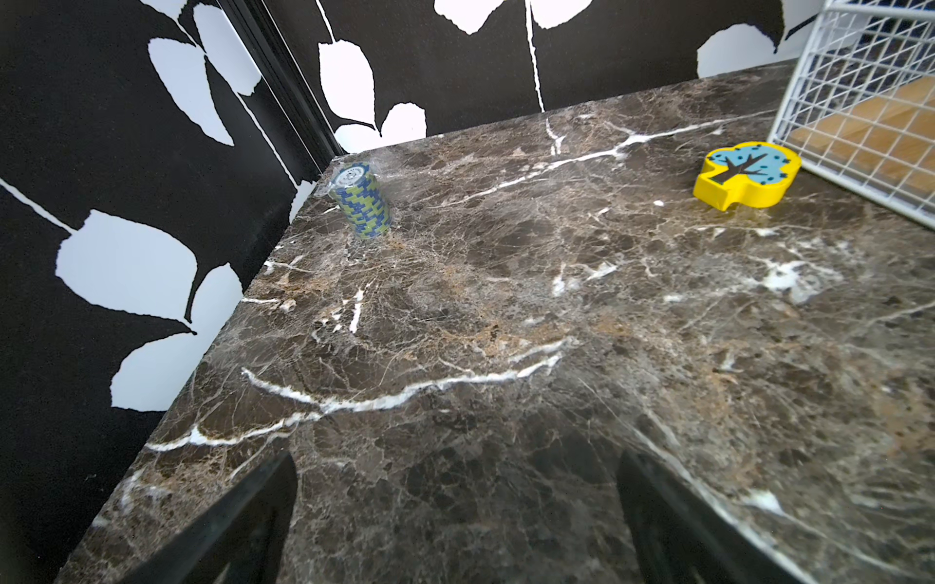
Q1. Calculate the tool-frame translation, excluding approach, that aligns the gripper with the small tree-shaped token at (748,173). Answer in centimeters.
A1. The gripper should go 18.6 centimeters to the right and 5.2 centimeters up.

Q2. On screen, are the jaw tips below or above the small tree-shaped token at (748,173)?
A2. The jaw tips appear below the small tree-shaped token at (748,173) in the image.

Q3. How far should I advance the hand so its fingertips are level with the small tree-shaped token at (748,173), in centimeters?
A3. That'd be 15.5 centimeters.

